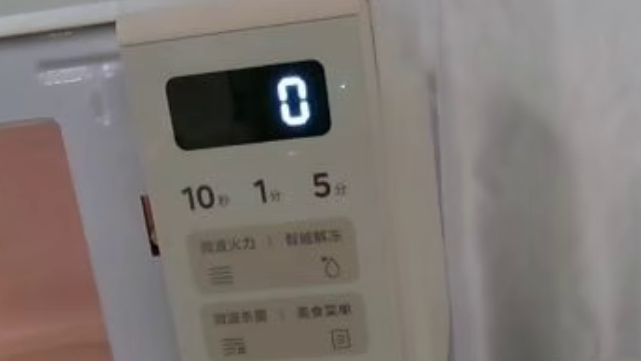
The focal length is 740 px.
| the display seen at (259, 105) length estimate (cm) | 5.1 |
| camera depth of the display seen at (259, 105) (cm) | 23.5 |
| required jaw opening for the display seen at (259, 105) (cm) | 2.3 |
